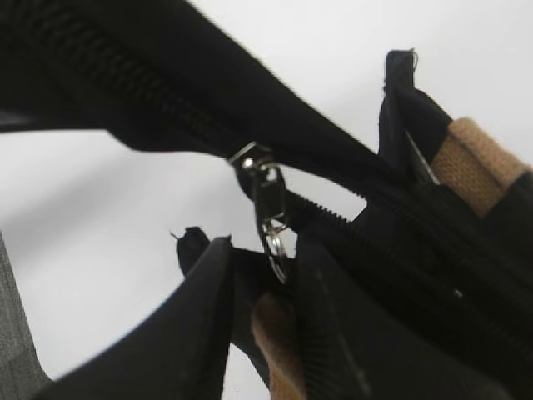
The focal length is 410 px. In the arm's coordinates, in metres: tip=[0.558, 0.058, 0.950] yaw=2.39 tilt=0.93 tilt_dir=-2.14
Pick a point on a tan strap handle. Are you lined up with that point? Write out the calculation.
Tan strap handle: pixel (475, 162)
Spot straight below the gripper: (322, 341)
Offset right in the picture ≈ 0.068 m
Offset up in the picture ≈ 0.035 m
Picture right, in the arm's axes = (cos(yaw), sin(yaw)) = (cos(2.39), sin(2.39)) = (-0.731, 0.683)
Picture up, in the arm's axes = (-sin(yaw), cos(yaw)) = (-0.683, -0.731)
Move = offset right × picture right + offset up × picture up = 0.068 × (-0.731, 0.683) + 0.035 × (-0.683, -0.731) = (-0.074, 0.021) m
New position = tip + move = (0.558, 0.058) + (-0.074, 0.021) = (0.484, 0.079) m
Distance to move = √((-0.074)² + 0.021²) = 0.077 m
Lined up (within 0.02 m)? 0.077 ≥ 0.02, so no
